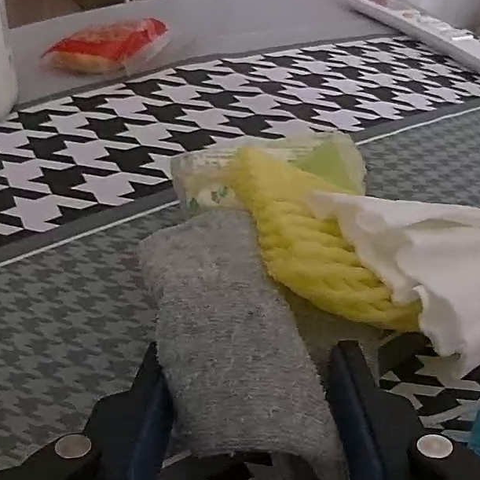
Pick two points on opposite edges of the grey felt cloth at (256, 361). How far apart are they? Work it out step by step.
Actual size ≈ 3.1 cm
Edges: (170, 390), (305, 346)
Size in the image = sqrt((305 - 170)^2 + (390 - 346)^2) = 142 px
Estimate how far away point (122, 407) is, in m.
0.087
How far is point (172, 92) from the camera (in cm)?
29.7
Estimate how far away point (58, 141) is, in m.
0.249
